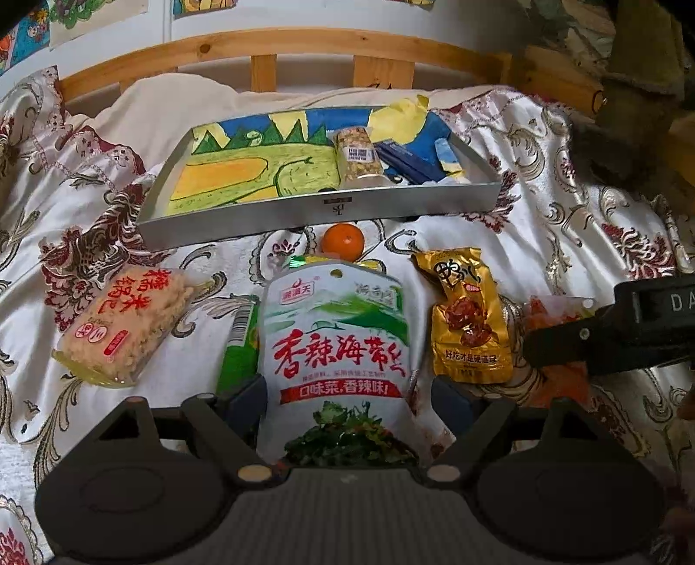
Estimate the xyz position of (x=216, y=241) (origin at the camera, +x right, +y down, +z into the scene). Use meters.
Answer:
(-0.120, -0.055, 0.270)

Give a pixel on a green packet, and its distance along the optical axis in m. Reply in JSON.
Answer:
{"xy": [241, 347], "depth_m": 0.168}

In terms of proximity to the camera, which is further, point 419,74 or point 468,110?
point 419,74

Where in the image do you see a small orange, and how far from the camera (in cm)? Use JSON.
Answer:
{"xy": [343, 241], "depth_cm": 24.7}

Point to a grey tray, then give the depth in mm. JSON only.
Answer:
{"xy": [321, 208], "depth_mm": 268}

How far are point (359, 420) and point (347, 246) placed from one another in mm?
147

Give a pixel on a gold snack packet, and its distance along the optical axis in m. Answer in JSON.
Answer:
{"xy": [469, 317], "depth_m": 0.196}

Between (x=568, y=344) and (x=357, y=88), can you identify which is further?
(x=357, y=88)

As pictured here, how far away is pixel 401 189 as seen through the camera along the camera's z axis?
0.269m

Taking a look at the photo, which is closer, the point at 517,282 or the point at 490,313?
the point at 490,313

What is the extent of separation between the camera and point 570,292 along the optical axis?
0.238m

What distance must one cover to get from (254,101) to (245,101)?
0.016 meters

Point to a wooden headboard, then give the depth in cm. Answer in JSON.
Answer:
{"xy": [260, 48], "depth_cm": 41.9}

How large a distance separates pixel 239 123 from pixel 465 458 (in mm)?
488

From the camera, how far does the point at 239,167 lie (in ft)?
1.170

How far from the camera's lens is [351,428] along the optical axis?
132 millimetres

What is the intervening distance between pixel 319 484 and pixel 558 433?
63 millimetres

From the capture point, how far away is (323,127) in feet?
1.372

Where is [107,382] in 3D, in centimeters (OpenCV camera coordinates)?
(-14.2, 4.7, 14.5)

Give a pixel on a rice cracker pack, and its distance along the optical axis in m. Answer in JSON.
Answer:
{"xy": [126, 321], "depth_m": 0.170}

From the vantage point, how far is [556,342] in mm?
127

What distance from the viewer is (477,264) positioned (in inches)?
8.76

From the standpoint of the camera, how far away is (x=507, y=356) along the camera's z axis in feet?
0.625
